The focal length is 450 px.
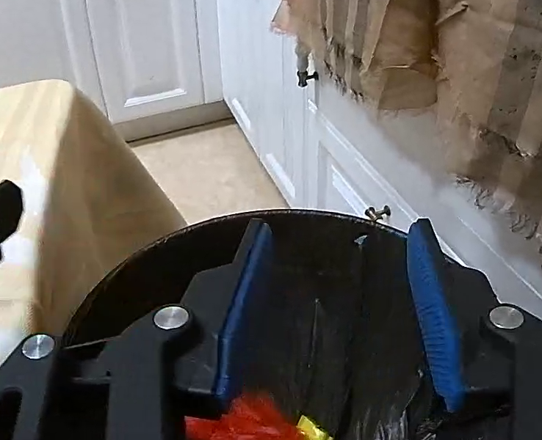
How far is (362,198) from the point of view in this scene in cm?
64.0

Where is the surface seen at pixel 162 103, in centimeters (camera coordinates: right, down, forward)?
(-32.2, -32.5, 126.6)

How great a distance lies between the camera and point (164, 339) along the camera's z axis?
77mm

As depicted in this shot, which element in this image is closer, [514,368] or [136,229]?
[514,368]

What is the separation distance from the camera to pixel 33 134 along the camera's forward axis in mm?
283

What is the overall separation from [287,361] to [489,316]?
0.957 feet

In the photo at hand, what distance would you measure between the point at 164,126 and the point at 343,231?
1.10m

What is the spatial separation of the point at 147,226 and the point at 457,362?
0.39m

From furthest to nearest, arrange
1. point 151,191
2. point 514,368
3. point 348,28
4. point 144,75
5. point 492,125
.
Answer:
point 144,75, point 151,191, point 348,28, point 492,125, point 514,368

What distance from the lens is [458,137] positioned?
299 mm

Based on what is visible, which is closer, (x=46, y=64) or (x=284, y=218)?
(x=284, y=218)

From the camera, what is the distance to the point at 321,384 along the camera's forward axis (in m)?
0.34

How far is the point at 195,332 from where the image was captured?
82 mm

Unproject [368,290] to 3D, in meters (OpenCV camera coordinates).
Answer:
(0.070, 0.053, 0.329)

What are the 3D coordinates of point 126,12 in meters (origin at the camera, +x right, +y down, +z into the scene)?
(-0.393, -0.513, 1.047)

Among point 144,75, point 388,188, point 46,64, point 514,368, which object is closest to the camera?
point 514,368

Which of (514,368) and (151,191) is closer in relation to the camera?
(514,368)

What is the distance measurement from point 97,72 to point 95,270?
3.284 ft

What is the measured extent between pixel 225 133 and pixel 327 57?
84.8 centimetres

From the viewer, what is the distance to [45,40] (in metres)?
1.01

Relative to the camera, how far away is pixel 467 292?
8.7cm

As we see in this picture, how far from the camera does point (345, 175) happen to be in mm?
671
